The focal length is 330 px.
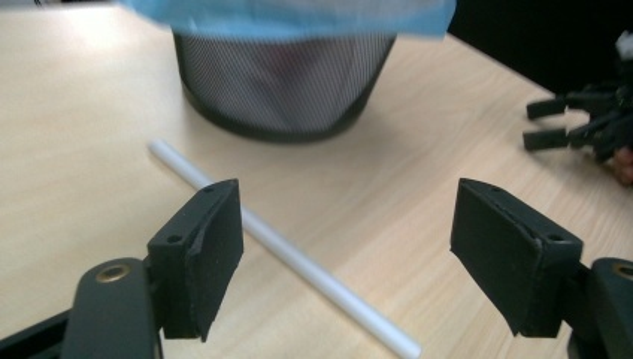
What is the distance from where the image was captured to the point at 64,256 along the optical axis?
182mm

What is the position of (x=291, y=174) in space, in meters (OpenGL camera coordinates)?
(-0.020, 0.004, -0.264)

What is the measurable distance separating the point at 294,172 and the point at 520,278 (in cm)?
20.6

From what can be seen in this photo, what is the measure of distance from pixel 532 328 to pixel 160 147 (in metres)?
0.246

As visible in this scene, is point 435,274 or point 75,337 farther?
point 435,274

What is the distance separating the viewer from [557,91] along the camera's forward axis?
1075 millimetres

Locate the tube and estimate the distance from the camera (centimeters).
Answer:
[285,249], 21.2 centimeters

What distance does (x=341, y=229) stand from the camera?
0.238 metres

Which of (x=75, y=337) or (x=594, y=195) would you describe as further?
(x=594, y=195)

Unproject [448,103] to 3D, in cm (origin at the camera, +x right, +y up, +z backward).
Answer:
(16.6, 9.5, -40.7)

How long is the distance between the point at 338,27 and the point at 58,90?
242 mm

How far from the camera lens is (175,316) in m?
0.069

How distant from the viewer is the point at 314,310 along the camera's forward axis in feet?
0.634

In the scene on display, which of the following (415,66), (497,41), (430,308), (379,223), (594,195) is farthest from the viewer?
(497,41)

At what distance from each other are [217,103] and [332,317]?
7.36 inches

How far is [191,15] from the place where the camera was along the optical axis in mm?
177

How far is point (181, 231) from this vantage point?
0.071 m

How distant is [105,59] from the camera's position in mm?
312
